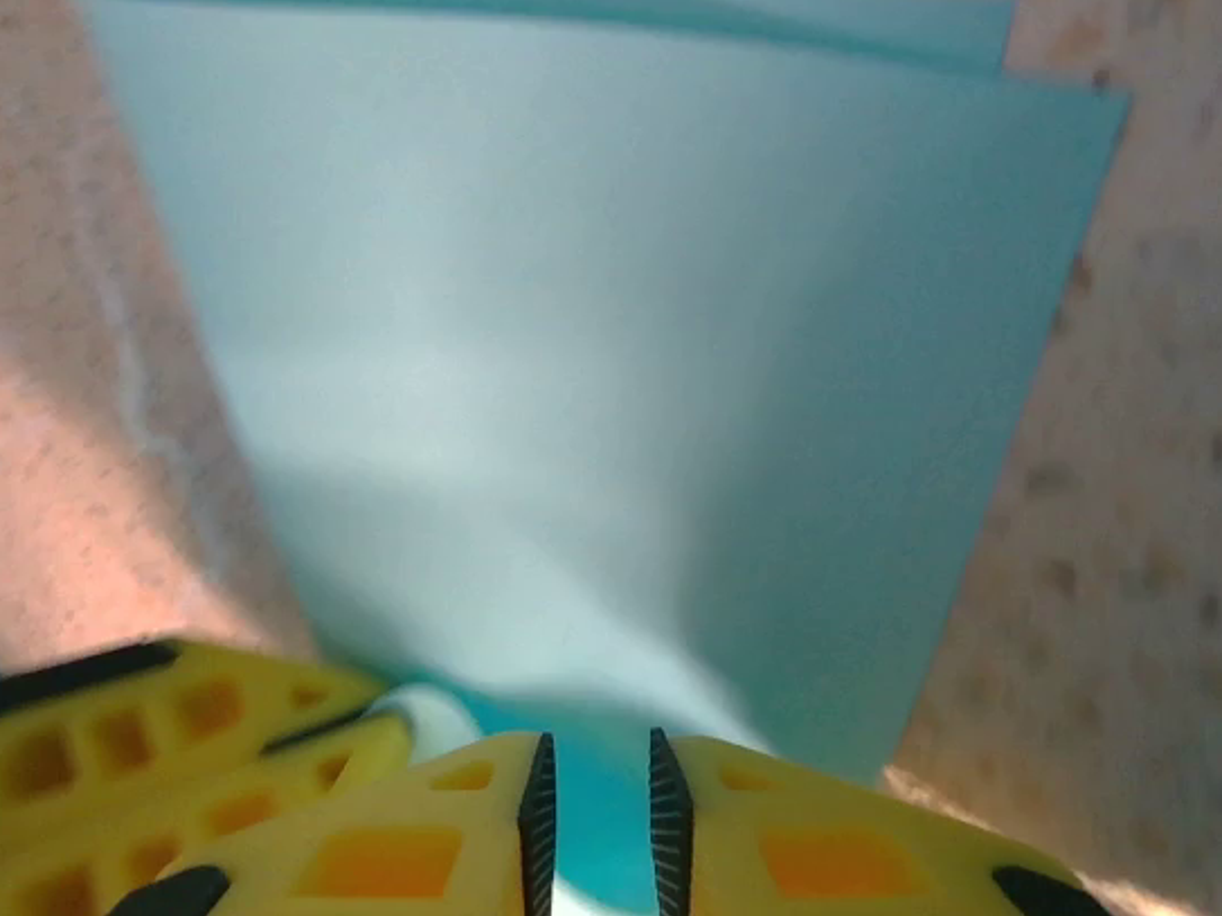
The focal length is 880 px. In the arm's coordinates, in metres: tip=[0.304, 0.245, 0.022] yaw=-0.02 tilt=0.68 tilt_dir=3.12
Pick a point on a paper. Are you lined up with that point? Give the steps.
Paper: pixel (624, 336)
Going straight down, the gripper lands at: (685, 696)
Gap right in the picture ≈ -0.009 m
Gap up in the picture ≈ 0.043 m
Picture right, in the arm's axes = (cos(yaw), sin(yaw)) = (cos(-0.02), sin(-0.02)) = (1.000, -0.020)
Picture up, in the arm's axes = (-sin(yaw), cos(yaw)) = (0.020, 1.000)
Move = gap right · picture right + gap up · picture up = -0.009 · (1.000, -0.020) + 0.043 · (0.020, 1.000) = (-0.008, 0.043) m
Goal = tip + move = (0.304, 0.245) + (-0.008, 0.043) = (0.296, 0.288) m
Length of the move = √((-0.008)² + 0.043²) = 0.044 m
Lined up (within 0.02 m)? 0.044 ≥ 0.02, so no
